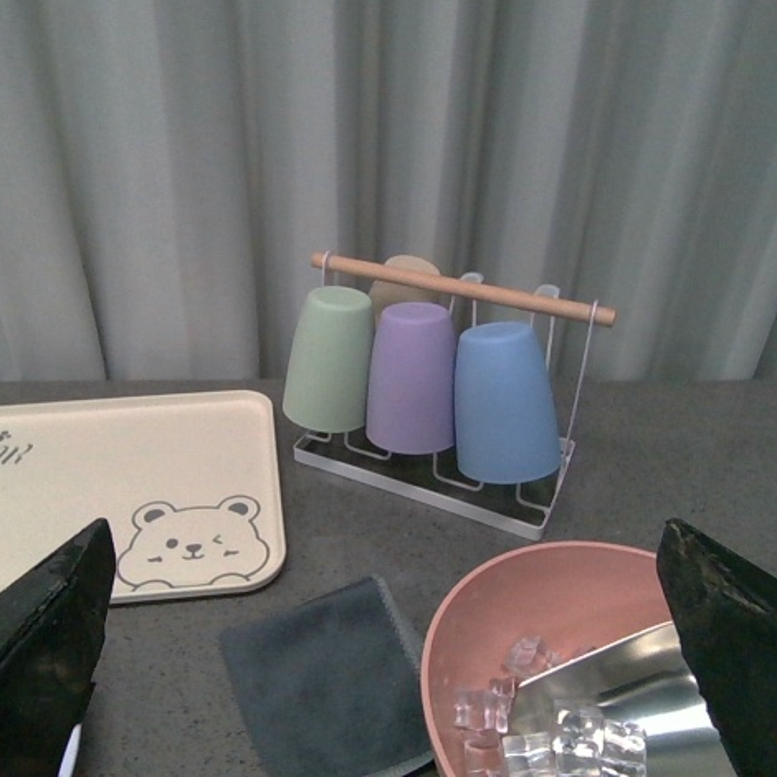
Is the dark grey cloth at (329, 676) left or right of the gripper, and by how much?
3 mm to the left
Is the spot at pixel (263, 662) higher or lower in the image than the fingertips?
lower
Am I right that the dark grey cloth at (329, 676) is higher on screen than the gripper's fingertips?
no
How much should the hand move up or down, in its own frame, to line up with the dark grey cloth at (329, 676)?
291 mm down
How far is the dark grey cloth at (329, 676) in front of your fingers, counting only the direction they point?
188 mm
